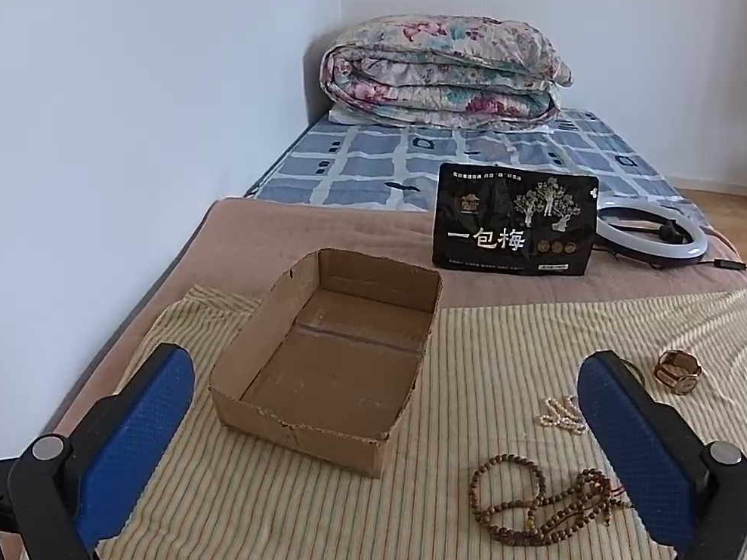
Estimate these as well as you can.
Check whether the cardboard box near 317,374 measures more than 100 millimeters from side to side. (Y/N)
Y

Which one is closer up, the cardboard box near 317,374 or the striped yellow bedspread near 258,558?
the striped yellow bedspread

